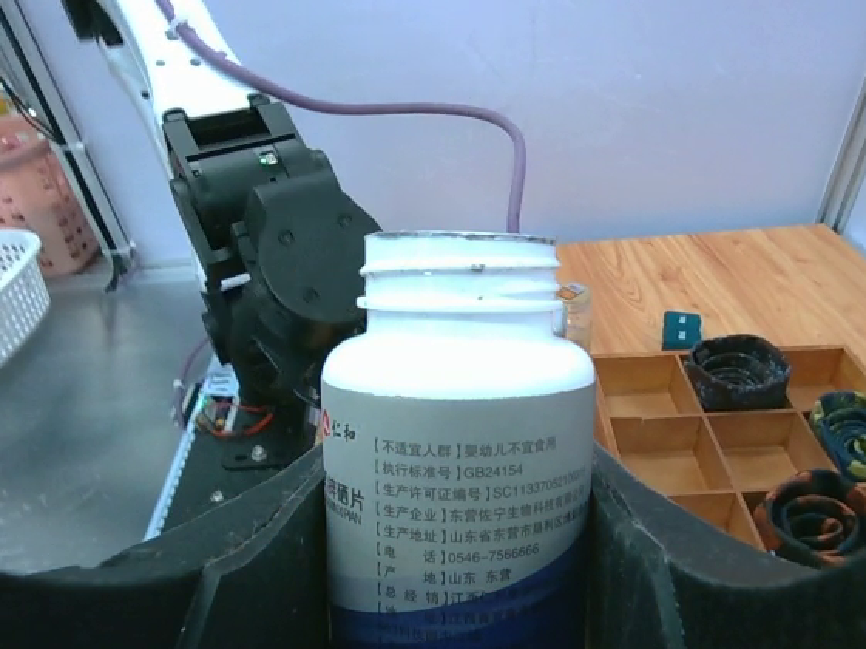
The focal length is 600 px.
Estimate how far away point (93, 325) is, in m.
0.720
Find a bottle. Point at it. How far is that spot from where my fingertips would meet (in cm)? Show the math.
Where the fingertips would meet: pixel (463, 446), depth ≈ 14.9 cm
Bottle: pixel (457, 405), depth ≈ 8.7 cm
Ahead = object depth - fingertip depth = 8.7 - 14.9 = -6.2 cm
Right of the fingertips ≈ 0.2 cm
Down from the fingertips ≈ -1.4 cm
Distance = √(ahead² + right² + down²) = √((-6.2)² + 0.2² + (-1.4)²) = 6.4 cm
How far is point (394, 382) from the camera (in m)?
0.090
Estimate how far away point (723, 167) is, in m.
0.837
